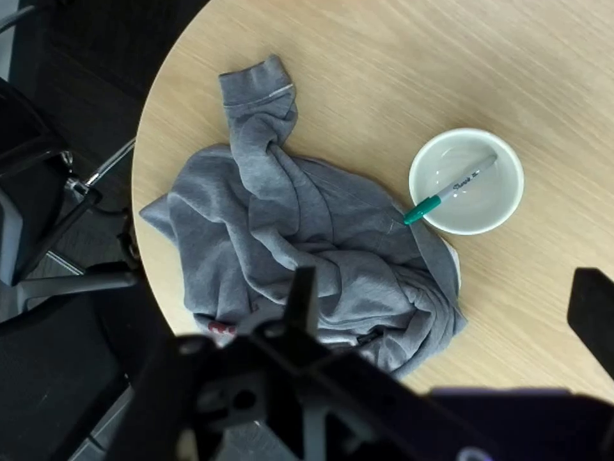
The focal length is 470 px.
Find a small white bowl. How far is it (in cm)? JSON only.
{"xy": [474, 212], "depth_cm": 59.7}
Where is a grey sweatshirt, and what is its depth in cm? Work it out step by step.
Location: (263, 213)
Endpoints: (201, 150), (404, 374)
Apparent size = √((404 − 201)² + (374 − 150)²) = 302 px
Real size ≈ 42.5 cm
Distance from the camera = focal length × real size / apparent size = 470 × 42.5 / 302 = 66.1 cm
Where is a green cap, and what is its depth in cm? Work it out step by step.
Location: (431, 202)
Endpoints: (403, 223), (438, 196)
Apparent size = √((438 − 403)² + (223 − 196)²) = 44 px
Real size ≈ 5.2 cm
Distance from the camera = focal length × real size / apparent size = 470 × 5.2 / 44 = 55.5 cm
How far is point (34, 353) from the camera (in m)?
1.13
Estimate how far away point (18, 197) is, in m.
1.09
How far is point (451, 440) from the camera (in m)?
0.07
